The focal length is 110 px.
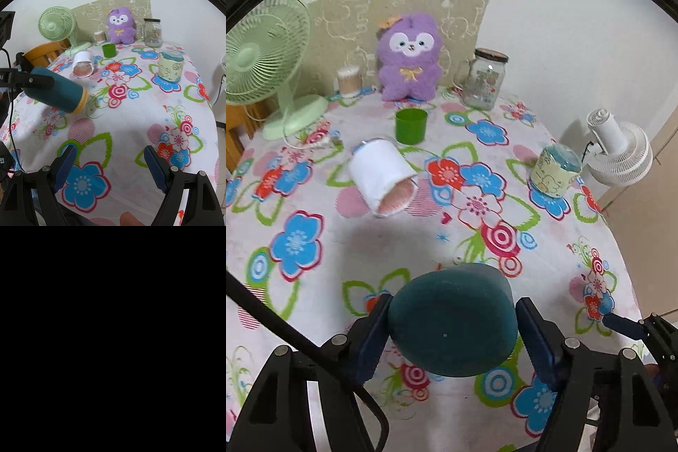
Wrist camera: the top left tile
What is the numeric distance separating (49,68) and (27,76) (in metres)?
0.48

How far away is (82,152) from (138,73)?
0.24m

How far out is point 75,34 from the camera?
0.46m

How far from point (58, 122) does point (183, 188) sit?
24.9 centimetres

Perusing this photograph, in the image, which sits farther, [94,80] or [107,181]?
[94,80]

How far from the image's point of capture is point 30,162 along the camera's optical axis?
170 mm

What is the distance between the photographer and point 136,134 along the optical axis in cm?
17.6

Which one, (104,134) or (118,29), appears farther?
(118,29)

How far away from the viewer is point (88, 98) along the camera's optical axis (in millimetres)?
250

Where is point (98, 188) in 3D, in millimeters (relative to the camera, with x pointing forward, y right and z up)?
(132, -21, -113)

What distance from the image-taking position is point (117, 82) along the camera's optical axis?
26.5 centimetres

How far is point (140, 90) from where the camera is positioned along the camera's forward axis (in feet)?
0.77

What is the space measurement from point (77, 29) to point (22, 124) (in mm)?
643

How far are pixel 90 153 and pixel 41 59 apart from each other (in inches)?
39.40

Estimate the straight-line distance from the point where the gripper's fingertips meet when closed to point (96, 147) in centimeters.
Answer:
5.5

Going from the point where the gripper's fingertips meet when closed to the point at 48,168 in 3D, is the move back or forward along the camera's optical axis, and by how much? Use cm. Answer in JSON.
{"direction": "back", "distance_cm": 6.1}

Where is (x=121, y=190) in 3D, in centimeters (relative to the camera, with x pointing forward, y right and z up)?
(12.5, 1.3, -11.3)

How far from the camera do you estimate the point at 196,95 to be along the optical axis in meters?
0.20

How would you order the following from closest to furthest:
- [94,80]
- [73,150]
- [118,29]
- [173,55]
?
[73,150] < [173,55] < [94,80] < [118,29]

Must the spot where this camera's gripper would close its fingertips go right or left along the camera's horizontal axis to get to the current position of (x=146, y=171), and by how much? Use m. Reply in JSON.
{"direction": "right", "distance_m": 0.053}

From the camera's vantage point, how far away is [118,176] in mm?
140

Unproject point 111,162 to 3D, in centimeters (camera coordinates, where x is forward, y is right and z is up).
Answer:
(15.4, -0.1, -7.7)

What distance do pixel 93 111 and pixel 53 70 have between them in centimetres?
35.9

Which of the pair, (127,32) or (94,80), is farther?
(127,32)

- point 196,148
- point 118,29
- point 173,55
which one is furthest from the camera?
point 118,29

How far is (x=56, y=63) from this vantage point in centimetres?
46.7

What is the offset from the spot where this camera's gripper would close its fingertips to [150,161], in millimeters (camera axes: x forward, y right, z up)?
(-34, 40, -4)
